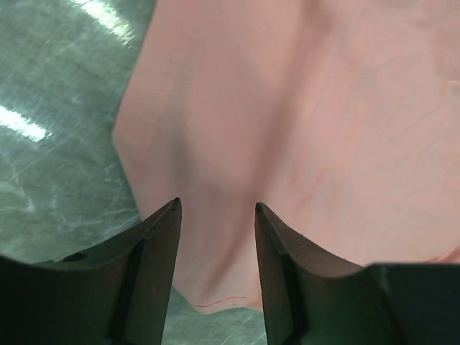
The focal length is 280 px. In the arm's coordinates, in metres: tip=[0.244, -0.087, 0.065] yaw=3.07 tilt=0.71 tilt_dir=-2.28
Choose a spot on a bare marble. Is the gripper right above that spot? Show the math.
Bare marble: pixel (69, 52)
Spot straight below the gripper: (184, 176)
Gap right in the picture ≈ -0.060 m
Gap up in the picture ≈ 0.078 m
Picture right, in the arm's axes = (cos(yaw), sin(yaw)) = (cos(3.07), sin(3.07)) = (-0.997, 0.072)
Picture up, in the arm's axes = (-sin(yaw), cos(yaw)) = (-0.072, -0.997)
Move = gap right × picture right + gap up × picture up = -0.060 × (-0.997, 0.072) + 0.078 × (-0.072, -0.997) = (0.054, -0.082) m
New position = tip + move = (0.244, -0.087) + (0.054, -0.082) = (0.298, -0.169) m
Length of the move = √(0.054² + (-0.082)²) = 0.098 m
Lined up (within 0.02 m)? 0.098 ≥ 0.02, so no
